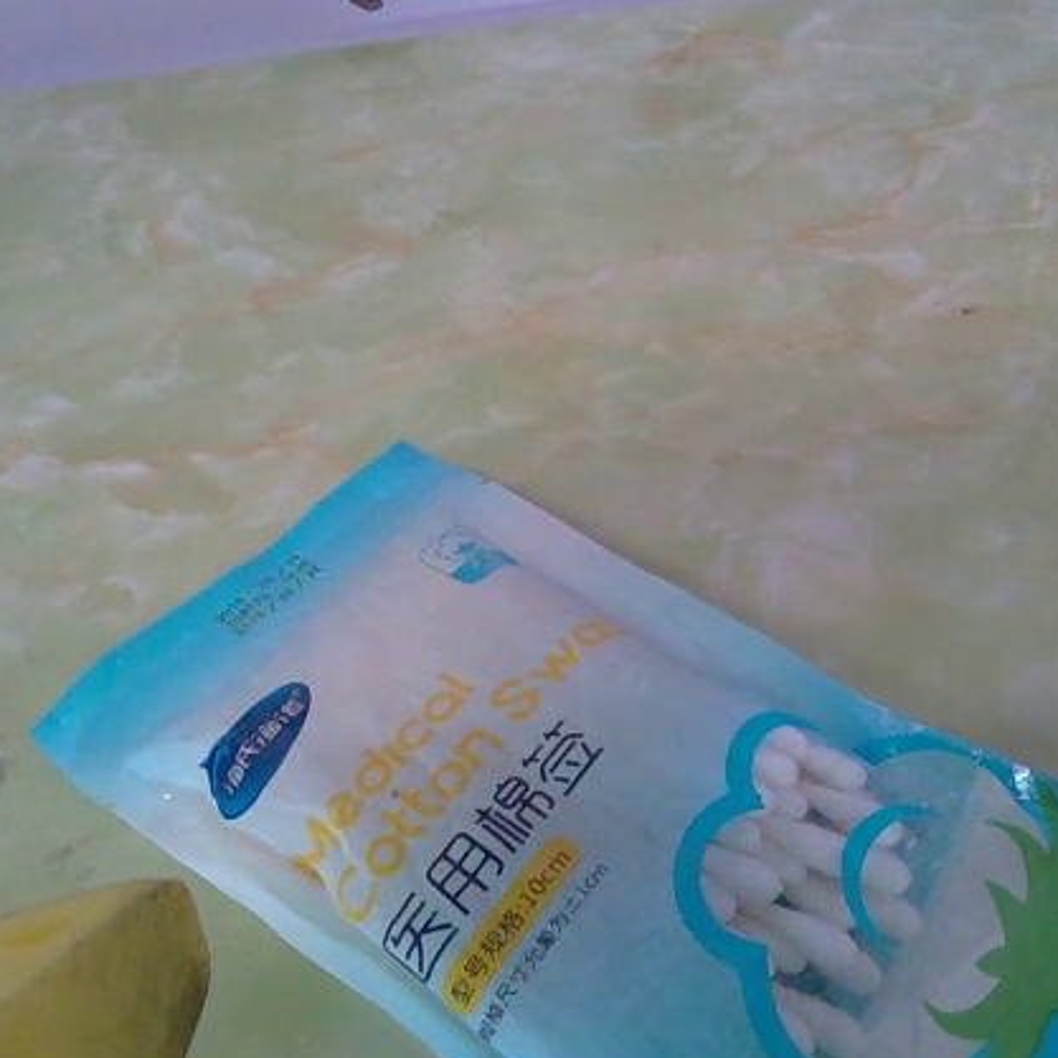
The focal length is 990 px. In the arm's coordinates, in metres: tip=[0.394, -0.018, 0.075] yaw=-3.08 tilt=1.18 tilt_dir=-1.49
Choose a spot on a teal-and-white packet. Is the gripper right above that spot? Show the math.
Teal-and-white packet: pixel (615, 856)
Where the gripper would land: (707, 1047)
Error right in the picture ≈ -0.012 m
Error up in the picture ≈ 0.025 m
Picture right, in the arm's axes = (cos(yaw), sin(yaw)) = (cos(-3.08), sin(-3.08)) = (-0.998, -0.062)
Picture up, in the arm's axes = (-sin(yaw), cos(yaw)) = (0.062, -0.998)
Move = error right × picture right + error up × picture up = -0.012 × (-0.998, -0.062) + 0.025 × (0.062, -0.998) = (0.014, -0.024) m
Goal = tip + move = (0.394, -0.018) + (0.014, -0.024) = (0.408, -0.042) m
Distance to move = √(0.014² + (-0.024)²) = 0.028 m
Lined up (within 0.02 m)? 0.028 ≥ 0.02, so no
